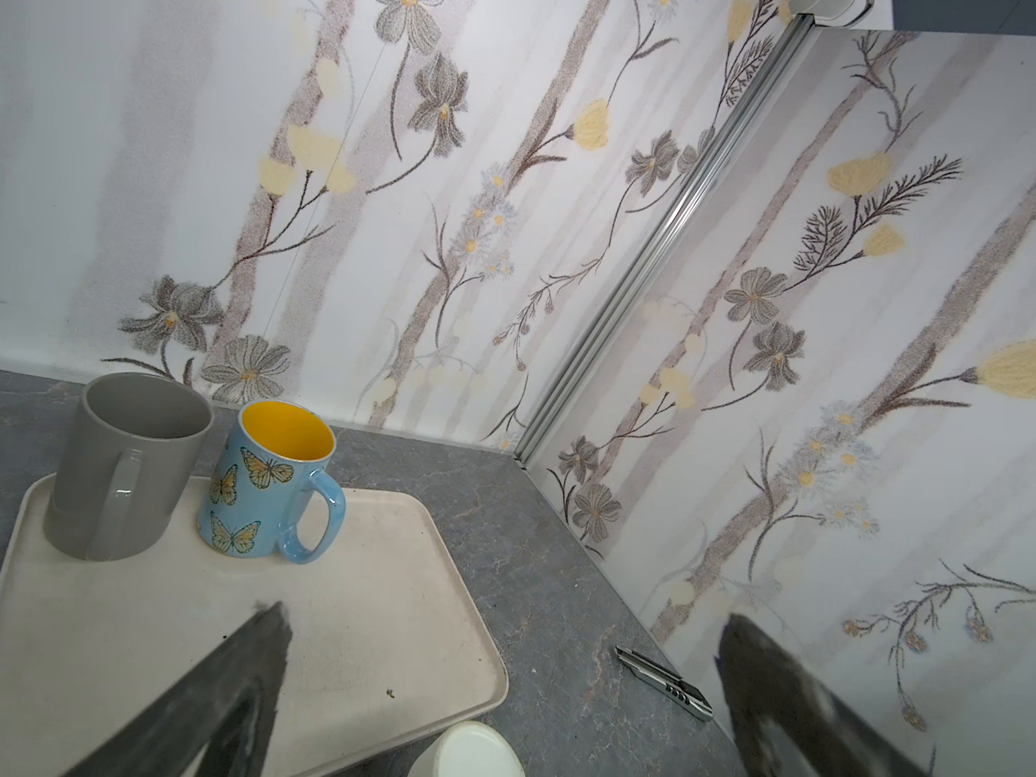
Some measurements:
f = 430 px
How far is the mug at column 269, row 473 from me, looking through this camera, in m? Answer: It's roughly 0.361 m from the lens.
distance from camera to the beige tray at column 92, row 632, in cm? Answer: The beige tray at column 92, row 632 sits about 29.0 cm away.
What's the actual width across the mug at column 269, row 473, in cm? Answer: Around 11.2 cm, I'd say.
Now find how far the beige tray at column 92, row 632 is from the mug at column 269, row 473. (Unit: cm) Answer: 13.7 cm or so.
